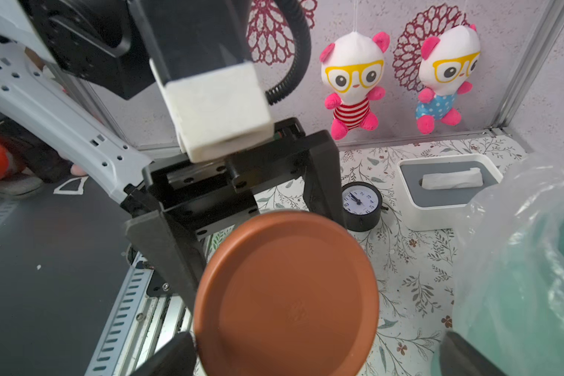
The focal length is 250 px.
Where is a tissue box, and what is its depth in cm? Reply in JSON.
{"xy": [431, 209], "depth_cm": 42.3}
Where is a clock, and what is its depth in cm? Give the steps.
Position in the image: (362, 199)
Edge pixels: (362, 182), (362, 231)
Size in the image = 231 - 182 = 49 px
Actual size ~ 9.3 cm
Depth = focal length * actual size / size in the image = 250 * 9.3 / 49 = 47.4 cm
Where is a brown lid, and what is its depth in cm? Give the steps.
Position in the image: (287, 302)
Edge pixels: (199, 289), (373, 339)
Size in the image = sqrt((373 - 199)**2 + (339 - 289)**2) = 181 px
Actual size ~ 7.6 cm
Depth = focal length * actual size / size in the image = 250 * 7.6 / 181 = 10.5 cm
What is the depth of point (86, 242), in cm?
49.0
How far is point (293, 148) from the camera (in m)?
0.156
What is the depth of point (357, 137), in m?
0.641
